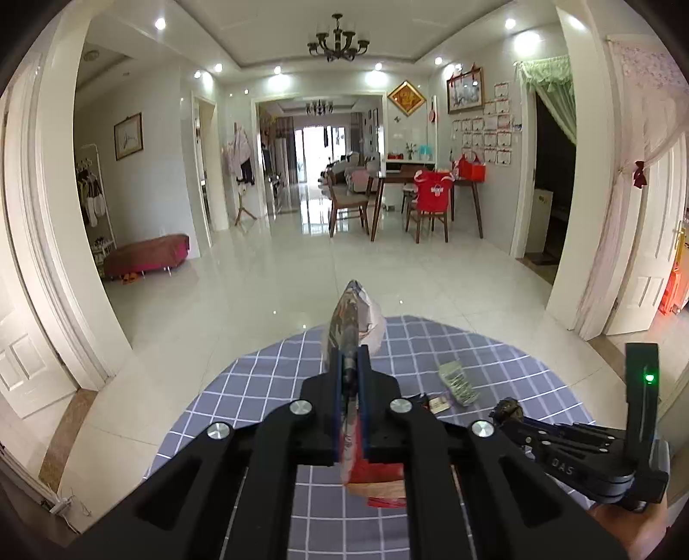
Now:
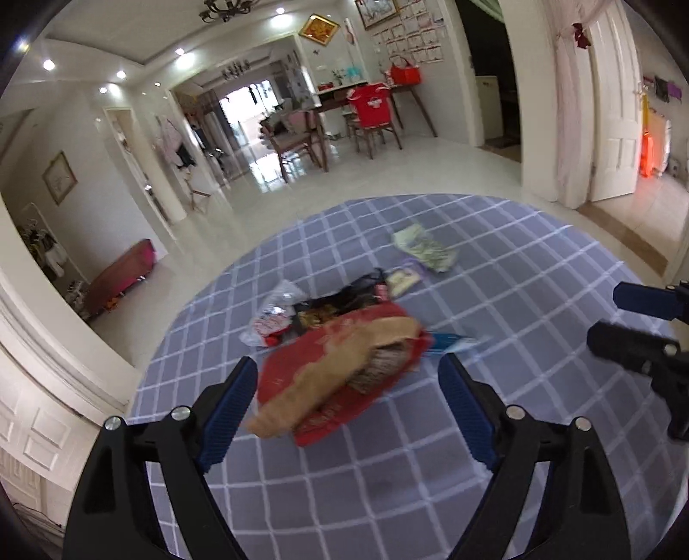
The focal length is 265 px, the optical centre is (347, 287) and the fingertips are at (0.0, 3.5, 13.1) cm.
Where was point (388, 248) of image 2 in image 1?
[432, 374]
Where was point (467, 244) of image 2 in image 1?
[488, 387]
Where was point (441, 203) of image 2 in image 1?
[479, 345]
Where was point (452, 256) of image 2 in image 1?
[475, 395]
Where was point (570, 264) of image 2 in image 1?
[553, 419]
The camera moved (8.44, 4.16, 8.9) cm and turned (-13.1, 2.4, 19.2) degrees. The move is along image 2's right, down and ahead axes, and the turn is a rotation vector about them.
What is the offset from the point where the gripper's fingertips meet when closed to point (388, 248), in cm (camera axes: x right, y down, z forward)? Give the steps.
In image 1: (432, 374)
Lens distortion: too large to triangulate
Depth: about 28.4 cm
Right of the camera = (x - centre x) * depth / focal length = (388 - 347) * 28.4 / 265 = 4.4 cm
Down from the camera = (y - centre y) * depth / focal length = (248 - 287) * 28.4 / 265 = -4.2 cm
Offset = (right, down, depth) - fingertips = (4.4, -4.2, 28.4) - (0.0, 3.5, 13.1) = (4.4, -7.7, 15.3) cm
Between the fingers? no
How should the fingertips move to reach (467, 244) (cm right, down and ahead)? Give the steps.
In image 1: (488, 387)
Lens distortion: too large to triangulate
Depth: about 24.9 cm
Right of the camera: about 12.2 cm
Down from the camera: about -4.4 cm
Offset = (right, down, depth) - fingertips = (12.2, -4.4, 24.9) - (0.0, 3.5, 13.1) = (12.2, -7.9, 11.8) cm
Between the fingers? no
